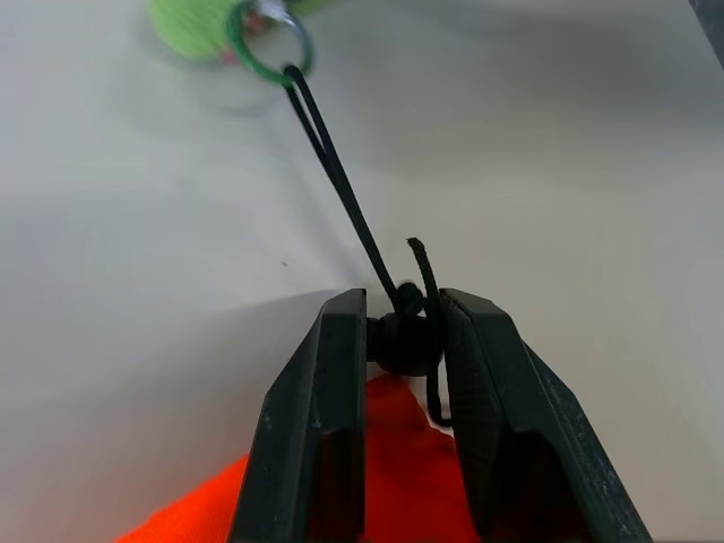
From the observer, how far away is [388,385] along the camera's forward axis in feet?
0.327

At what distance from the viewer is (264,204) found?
0.110 meters

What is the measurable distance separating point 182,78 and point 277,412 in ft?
0.322

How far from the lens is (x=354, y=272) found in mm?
107

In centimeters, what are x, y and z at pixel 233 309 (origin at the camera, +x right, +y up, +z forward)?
(-2.9, -0.8, 10.0)

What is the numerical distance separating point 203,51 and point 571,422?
116 mm

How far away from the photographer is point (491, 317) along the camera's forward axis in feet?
0.257

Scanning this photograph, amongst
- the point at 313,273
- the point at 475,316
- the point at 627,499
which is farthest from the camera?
the point at 313,273

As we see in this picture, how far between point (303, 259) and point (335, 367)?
0.044m

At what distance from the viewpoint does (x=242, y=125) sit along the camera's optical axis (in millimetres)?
116

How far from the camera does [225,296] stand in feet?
0.331

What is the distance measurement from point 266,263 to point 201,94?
0.051 m

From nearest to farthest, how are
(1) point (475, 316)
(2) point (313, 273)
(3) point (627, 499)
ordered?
(3) point (627, 499), (1) point (475, 316), (2) point (313, 273)

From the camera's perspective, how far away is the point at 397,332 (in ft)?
0.321

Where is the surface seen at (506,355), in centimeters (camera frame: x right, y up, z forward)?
(2.2, -1.3, 7.0)

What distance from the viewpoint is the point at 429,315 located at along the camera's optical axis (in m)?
0.098

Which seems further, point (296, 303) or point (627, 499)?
point (296, 303)

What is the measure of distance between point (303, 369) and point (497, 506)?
0.036m

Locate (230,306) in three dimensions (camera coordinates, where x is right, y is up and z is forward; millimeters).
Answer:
(-30, -7, 100)

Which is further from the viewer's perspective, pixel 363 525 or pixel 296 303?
pixel 296 303

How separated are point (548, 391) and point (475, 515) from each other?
2.4 cm

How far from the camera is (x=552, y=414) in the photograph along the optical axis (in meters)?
0.063

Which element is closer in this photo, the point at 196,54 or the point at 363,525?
the point at 363,525
